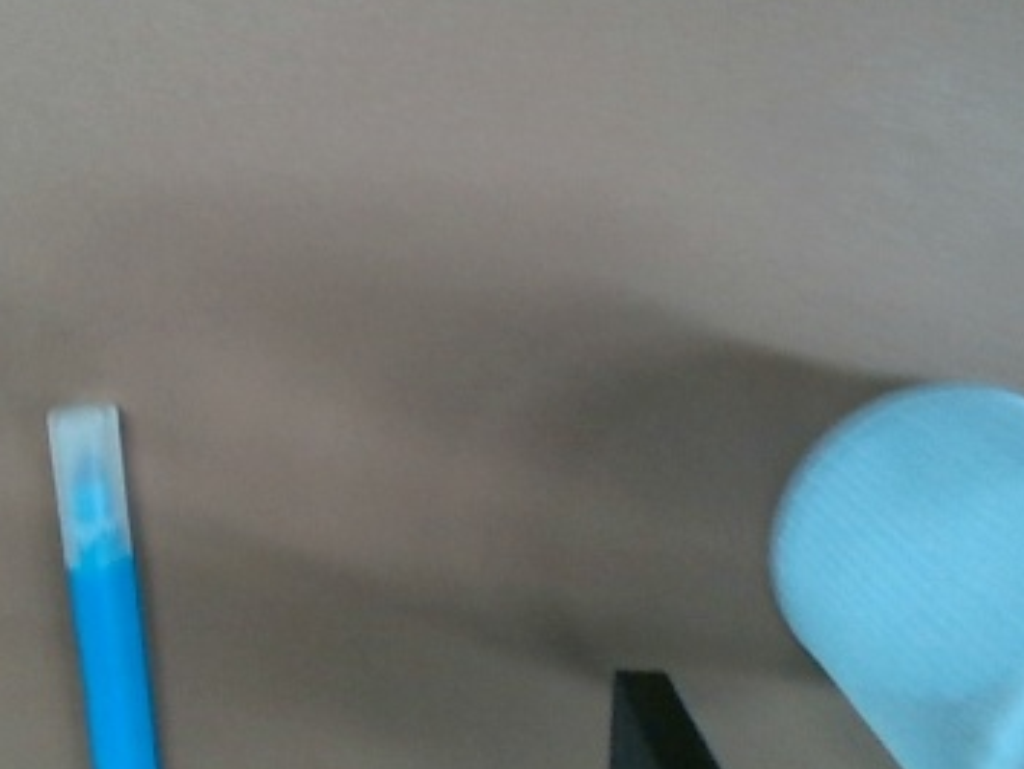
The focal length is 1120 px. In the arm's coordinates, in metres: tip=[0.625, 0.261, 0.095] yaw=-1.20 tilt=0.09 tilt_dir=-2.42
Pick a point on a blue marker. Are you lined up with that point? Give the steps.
Blue marker: at (88, 446)
Where the gripper would land: (304, 470)
Error right in the image ≈ -0.048 m
Error up in the image ≈ 0.009 m
Image right, in the arm's axes = (cos(yaw), sin(yaw)) = (cos(-1.20), sin(-1.20)) = (0.362, -0.932)
Image up, in the arm's axes = (-sin(yaw), cos(yaw)) = (0.932, 0.362)
Move = error right · image right + error up · image up = -0.048 · (0.362, -0.932) + 0.009 · (0.932, 0.362) = (-0.009, 0.048) m
Target = tip + move = (0.625, 0.261) + (-0.009, 0.048) = (0.616, 0.309) m
Distance to move = √((-0.009)² + 0.048²) = 0.049 m
Lined up (within 0.02 m)? 0.049 ≥ 0.02, so no
